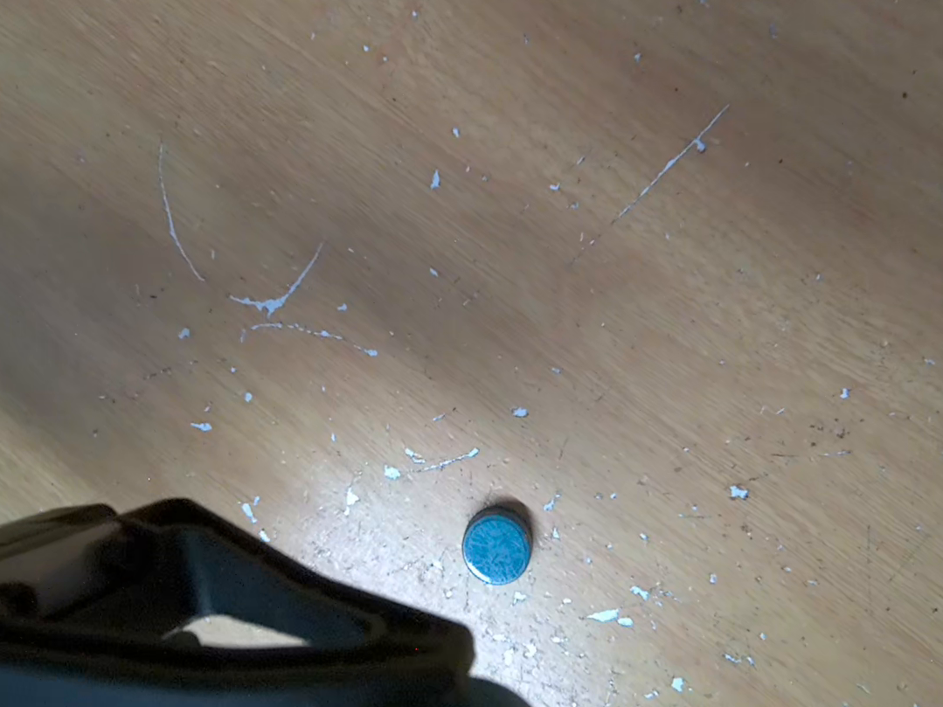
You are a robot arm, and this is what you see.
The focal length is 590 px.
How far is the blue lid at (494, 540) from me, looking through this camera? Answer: About 0.276 m.
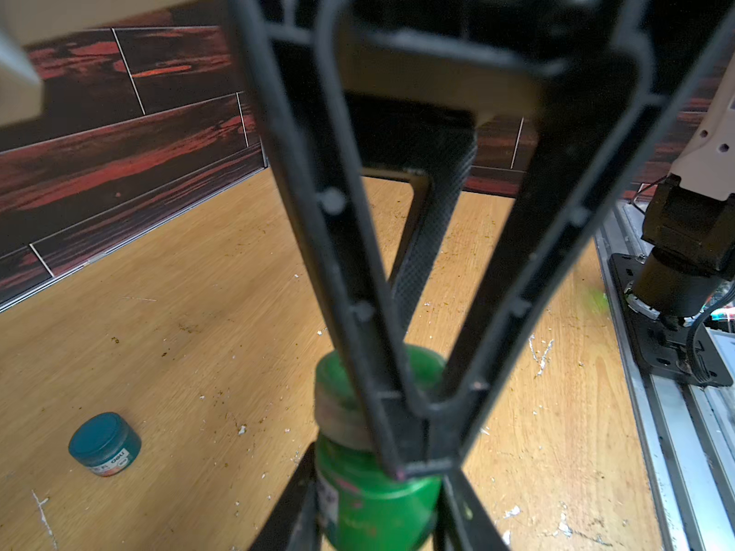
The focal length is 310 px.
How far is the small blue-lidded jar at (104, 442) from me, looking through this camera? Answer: About 0.224 m.
